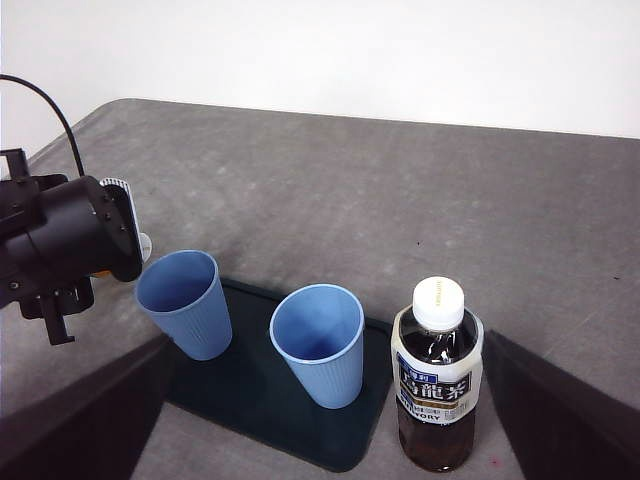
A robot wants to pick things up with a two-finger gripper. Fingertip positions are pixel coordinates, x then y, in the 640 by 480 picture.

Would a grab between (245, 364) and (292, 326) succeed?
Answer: No

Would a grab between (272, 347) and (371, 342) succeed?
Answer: Yes

